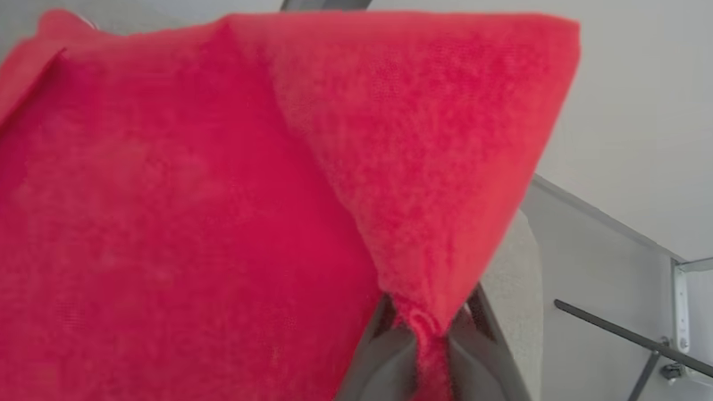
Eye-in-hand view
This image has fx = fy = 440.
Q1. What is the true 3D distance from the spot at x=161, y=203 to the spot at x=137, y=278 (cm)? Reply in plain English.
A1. A straight line from the spot at x=161, y=203 to the spot at x=137, y=278 would be 2.7 cm long.

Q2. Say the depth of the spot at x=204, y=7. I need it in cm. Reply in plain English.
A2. The camera sees the spot at x=204, y=7 at a depth of 47.3 cm.

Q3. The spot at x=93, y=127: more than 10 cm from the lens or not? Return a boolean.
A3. True

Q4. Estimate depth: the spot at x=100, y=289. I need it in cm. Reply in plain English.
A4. Relative to the camera, the spot at x=100, y=289 sits at a depth of 16.7 cm.

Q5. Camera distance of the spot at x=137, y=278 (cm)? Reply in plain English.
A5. The estimated depth of the spot at x=137, y=278 from the camera is 16.6 cm.

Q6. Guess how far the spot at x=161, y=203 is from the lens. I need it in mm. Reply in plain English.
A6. From the lens, the spot at x=161, y=203 is about 167 mm away.

